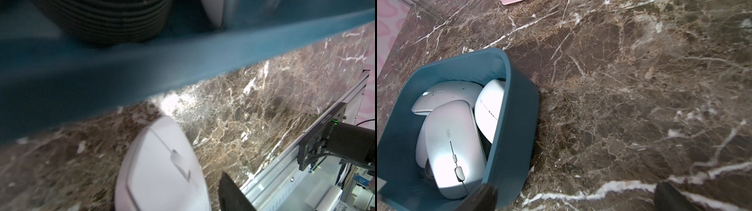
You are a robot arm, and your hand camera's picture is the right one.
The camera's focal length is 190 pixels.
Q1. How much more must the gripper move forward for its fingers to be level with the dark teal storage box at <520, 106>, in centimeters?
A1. 10 centimeters

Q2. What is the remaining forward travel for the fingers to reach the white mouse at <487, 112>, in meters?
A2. 0.12 meters

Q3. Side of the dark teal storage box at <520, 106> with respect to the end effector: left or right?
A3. Left

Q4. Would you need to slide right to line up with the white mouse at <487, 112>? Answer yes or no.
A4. No

